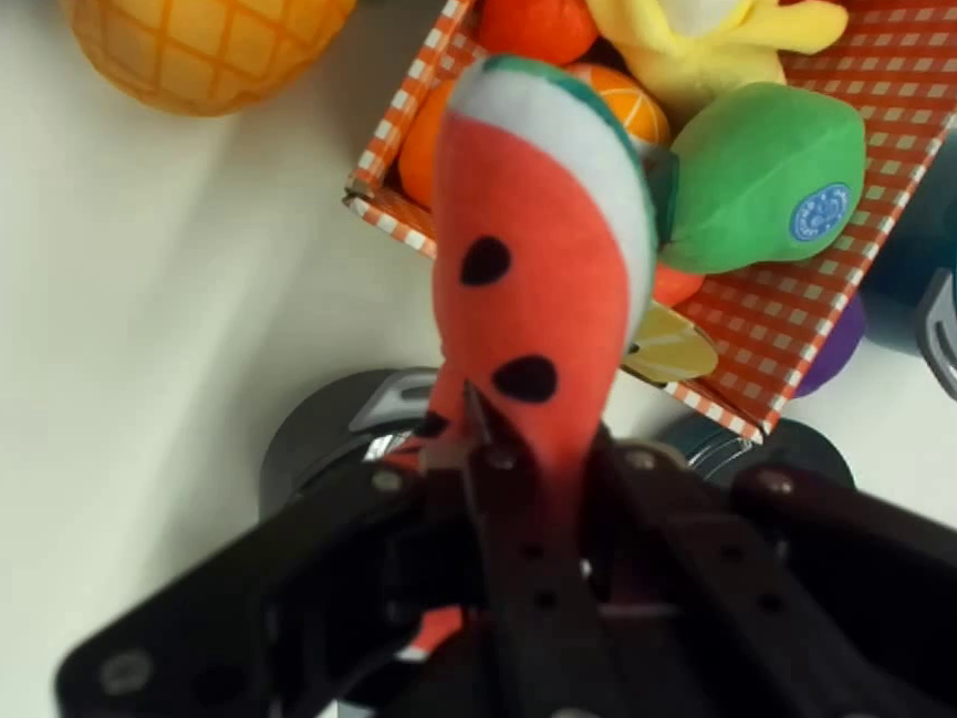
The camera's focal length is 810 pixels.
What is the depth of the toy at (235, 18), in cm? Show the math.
Physical size ≈ 9.1 cm
Opposite edges: (69, 18), (345, 18)
Size in pixels = 345 - 69 = 276 px
Depth = focal length · physical size / size in pixels = 810 · 9.1 / 276 = 26.7 cm
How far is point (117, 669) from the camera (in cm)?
8.5
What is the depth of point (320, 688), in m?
0.106
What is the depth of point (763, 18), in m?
0.292
